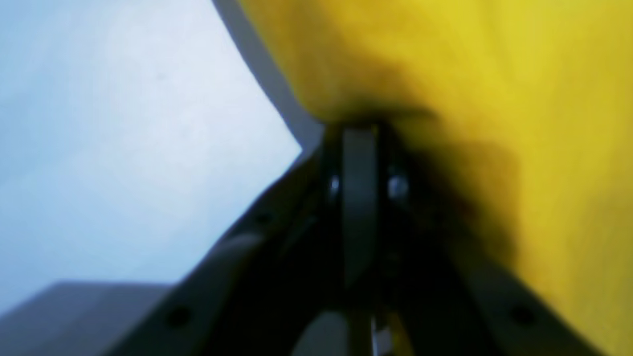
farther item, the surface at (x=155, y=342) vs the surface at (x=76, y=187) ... the surface at (x=76, y=187)
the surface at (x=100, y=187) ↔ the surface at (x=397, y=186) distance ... 7 cm
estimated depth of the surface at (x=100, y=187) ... 10 cm
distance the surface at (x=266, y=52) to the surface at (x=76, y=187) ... 5 cm
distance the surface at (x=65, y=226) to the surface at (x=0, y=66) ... 4 cm
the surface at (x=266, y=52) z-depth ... 11 cm
